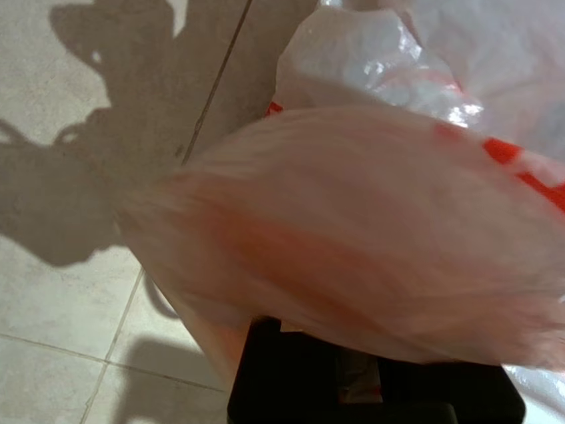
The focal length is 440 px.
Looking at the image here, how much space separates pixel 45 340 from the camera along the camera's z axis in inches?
14.37

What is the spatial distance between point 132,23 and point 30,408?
32.9 centimetres

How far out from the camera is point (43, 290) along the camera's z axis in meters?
0.35

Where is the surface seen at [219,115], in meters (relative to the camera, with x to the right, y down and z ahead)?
(-0.050, -0.076, 0.347)

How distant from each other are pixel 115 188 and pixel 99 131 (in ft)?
0.15

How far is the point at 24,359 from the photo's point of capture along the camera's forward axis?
0.37 meters

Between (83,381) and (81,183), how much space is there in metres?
0.17

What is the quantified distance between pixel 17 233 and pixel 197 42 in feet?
0.66

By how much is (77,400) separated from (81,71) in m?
0.28

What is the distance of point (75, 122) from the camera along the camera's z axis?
331mm

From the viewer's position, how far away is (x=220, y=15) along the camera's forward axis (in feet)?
1.08

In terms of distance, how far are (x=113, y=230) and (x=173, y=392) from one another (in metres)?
0.16

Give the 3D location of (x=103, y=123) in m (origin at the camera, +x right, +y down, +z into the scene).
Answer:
(-0.135, -0.066, 0.334)

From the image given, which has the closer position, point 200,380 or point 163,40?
point 163,40

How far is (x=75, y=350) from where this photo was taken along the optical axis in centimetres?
37.2

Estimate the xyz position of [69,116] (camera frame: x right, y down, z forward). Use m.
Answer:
(-0.158, -0.071, 0.329)

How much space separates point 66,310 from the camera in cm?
36.2

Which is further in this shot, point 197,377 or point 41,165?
point 197,377

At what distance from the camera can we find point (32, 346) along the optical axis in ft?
1.20

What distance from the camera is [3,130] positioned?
0.32 meters

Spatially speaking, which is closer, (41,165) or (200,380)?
(41,165)
